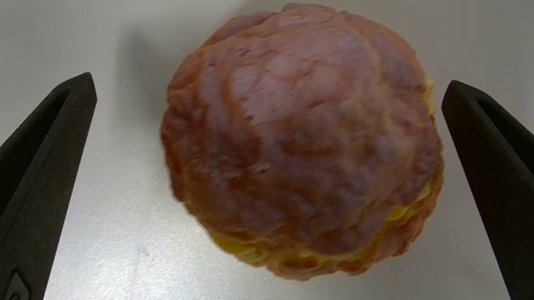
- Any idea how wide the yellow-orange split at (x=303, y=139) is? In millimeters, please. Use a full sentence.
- A grasp on the yellow-orange split at (x=303, y=139) requires a jaw opening of about 65 millimeters.
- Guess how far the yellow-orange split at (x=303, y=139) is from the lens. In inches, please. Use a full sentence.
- In camera coordinates, the yellow-orange split at (x=303, y=139) has a depth of 3.7 inches.
